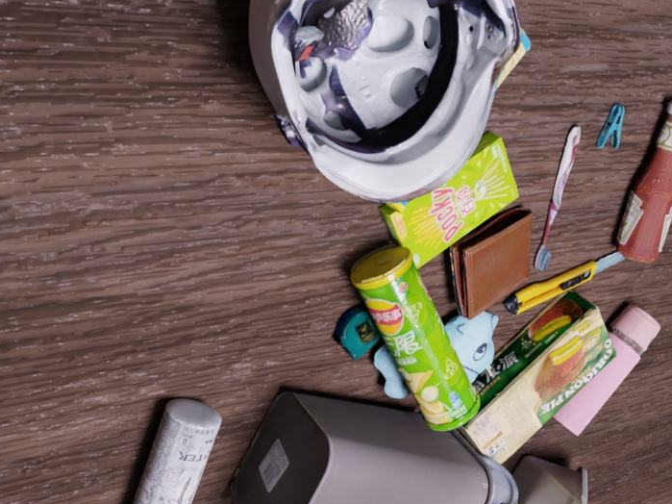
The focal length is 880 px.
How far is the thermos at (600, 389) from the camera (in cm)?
127.6
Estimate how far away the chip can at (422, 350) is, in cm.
98.6
